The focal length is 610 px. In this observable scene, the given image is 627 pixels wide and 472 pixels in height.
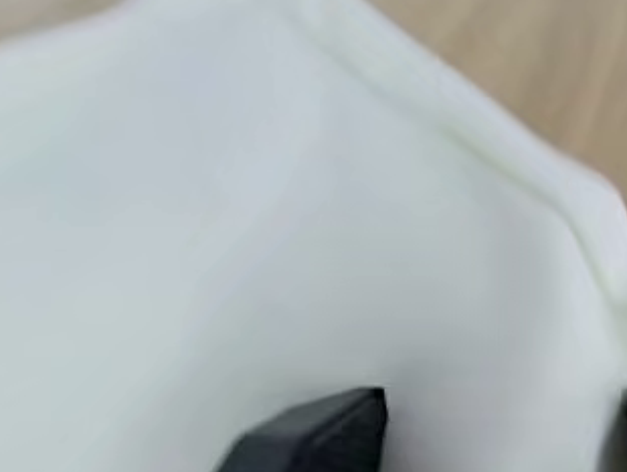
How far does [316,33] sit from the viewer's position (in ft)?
0.556

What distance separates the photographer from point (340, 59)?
161 millimetres

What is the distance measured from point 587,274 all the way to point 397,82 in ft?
0.224

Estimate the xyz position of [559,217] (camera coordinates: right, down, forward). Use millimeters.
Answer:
(45, -4, 110)

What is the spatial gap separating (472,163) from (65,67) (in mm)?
99

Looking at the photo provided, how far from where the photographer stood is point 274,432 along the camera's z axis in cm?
7.2

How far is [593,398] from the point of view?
8.6 centimetres

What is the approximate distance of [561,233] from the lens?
10.7 centimetres

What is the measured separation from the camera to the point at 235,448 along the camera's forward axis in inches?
2.80

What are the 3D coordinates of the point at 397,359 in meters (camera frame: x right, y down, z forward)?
(0.014, 0.020, 0.102)

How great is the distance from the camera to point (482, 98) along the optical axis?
0.146 m

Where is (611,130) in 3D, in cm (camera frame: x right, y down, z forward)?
(7.0, -2.6, 14.2)

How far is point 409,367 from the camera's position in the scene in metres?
0.100

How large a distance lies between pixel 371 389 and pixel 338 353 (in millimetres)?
19

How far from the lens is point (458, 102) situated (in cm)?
14.0
